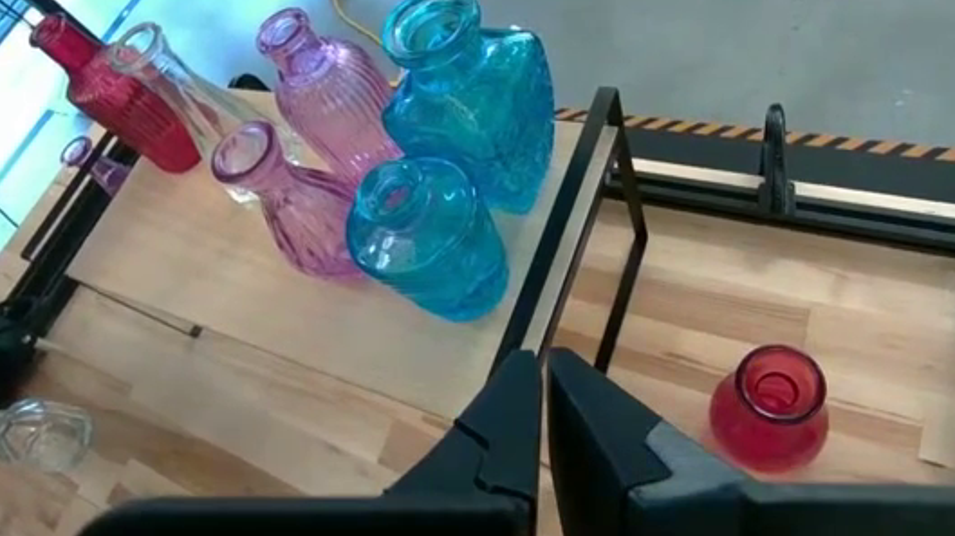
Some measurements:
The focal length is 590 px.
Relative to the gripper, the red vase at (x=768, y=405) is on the right.
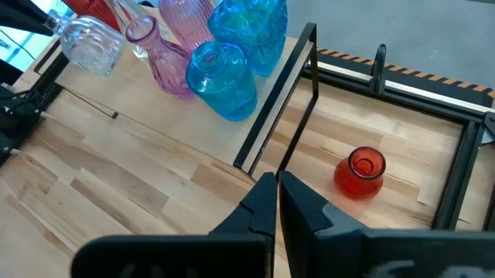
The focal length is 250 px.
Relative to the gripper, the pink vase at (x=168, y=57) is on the left.
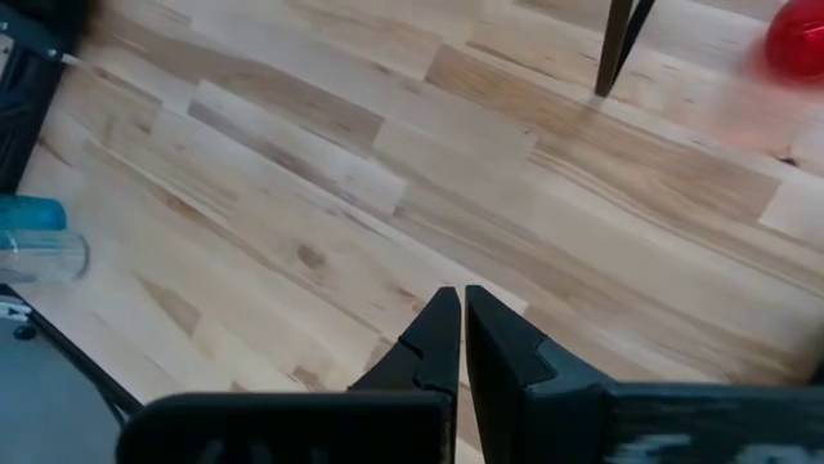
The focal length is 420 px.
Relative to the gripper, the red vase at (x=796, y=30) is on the right.
